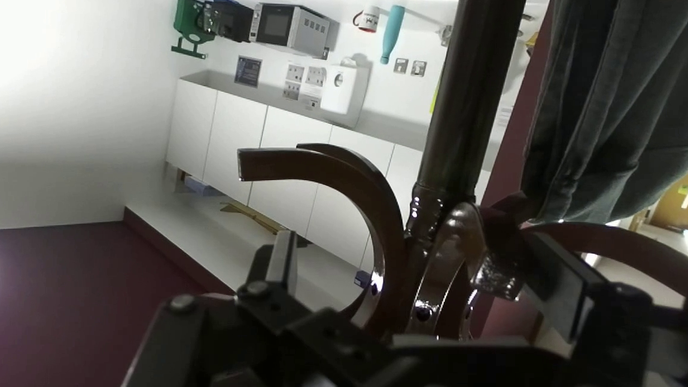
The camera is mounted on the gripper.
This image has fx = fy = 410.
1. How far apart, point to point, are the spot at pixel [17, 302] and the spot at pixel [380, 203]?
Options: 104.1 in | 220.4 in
104.1 in
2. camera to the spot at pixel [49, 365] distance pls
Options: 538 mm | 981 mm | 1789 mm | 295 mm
1789 mm
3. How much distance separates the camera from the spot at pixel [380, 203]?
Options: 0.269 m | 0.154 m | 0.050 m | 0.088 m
0.269 m
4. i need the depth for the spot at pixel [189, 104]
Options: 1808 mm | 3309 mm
3309 mm
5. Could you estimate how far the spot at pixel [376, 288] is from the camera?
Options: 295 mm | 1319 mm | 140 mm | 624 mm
295 mm
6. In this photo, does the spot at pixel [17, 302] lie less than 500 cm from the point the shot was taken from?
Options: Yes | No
Yes
